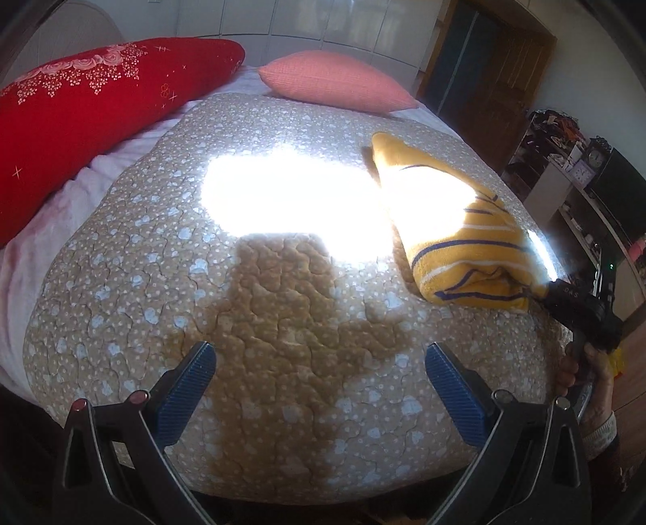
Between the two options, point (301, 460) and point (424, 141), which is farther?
point (424, 141)

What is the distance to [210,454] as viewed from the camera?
0.375ft

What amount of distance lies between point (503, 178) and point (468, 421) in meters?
2.62

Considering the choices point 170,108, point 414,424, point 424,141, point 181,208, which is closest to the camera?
point 414,424

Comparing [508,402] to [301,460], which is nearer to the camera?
[508,402]

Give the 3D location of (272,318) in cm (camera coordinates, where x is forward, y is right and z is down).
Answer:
(18.1, -3.6, 3.5)

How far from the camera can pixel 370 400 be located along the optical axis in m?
0.16

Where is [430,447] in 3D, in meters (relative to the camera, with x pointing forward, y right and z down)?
(0.141, 0.084, 0.136)

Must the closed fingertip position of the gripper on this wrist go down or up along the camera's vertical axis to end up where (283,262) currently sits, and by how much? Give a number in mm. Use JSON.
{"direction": "up", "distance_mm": 42}

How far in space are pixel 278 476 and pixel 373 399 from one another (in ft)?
0.28

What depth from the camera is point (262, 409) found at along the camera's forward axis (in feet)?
0.45

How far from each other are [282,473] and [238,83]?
102.0cm

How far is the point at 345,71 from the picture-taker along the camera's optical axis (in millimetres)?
467

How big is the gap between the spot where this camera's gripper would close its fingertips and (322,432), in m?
0.07

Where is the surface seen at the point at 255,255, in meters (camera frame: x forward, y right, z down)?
(0.216, -0.058, -0.013)

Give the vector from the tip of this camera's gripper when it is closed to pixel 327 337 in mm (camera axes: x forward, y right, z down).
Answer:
(50, 5, 15)

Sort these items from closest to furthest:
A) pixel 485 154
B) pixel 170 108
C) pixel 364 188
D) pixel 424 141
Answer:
pixel 364 188 → pixel 170 108 → pixel 424 141 → pixel 485 154

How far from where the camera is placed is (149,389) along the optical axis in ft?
0.40

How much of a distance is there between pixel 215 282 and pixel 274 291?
49 millimetres

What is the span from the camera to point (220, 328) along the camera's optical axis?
16.6cm

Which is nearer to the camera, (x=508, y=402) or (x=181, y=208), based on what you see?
(x=508, y=402)

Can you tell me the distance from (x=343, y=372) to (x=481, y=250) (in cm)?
16.0

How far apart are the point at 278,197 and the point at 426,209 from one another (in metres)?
0.16

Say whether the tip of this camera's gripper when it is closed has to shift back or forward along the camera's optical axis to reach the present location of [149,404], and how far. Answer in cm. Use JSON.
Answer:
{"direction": "back", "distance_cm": 7.3}

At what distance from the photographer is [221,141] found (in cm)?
34.3

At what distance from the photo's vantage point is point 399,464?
13.2 cm

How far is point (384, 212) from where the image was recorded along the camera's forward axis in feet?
0.96
